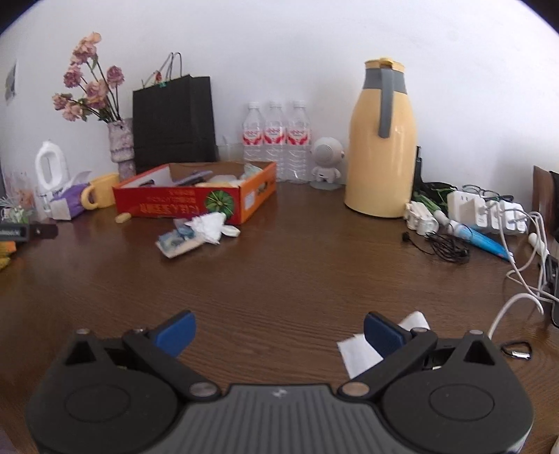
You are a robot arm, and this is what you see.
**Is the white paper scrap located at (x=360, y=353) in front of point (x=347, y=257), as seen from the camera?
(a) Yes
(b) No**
(a)

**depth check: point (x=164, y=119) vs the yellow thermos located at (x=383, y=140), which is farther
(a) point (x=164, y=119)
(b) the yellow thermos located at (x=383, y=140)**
(a)

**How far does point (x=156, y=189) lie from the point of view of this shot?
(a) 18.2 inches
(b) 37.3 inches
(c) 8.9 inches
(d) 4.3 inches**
(a)

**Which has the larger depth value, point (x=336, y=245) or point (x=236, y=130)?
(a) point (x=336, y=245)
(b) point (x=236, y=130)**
(b)

